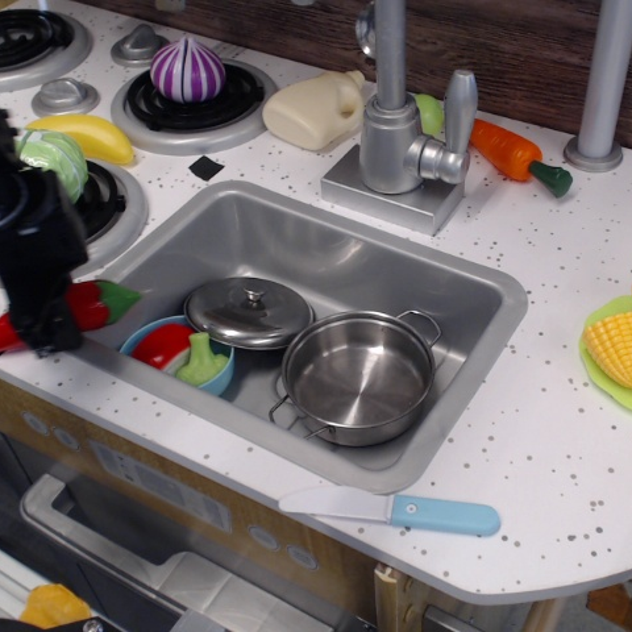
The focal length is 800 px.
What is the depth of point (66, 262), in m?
0.43
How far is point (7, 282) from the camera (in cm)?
42.2
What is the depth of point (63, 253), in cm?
42.3
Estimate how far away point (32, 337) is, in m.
0.42
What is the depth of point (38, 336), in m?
0.42
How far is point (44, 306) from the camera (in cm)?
41.4
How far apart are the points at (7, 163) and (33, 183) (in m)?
0.03
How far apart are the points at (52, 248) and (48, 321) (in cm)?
4.1
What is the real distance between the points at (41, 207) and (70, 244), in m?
0.03
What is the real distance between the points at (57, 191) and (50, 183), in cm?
0.7
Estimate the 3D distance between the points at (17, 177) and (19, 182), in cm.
0.4
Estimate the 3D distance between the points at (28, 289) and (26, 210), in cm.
4.7
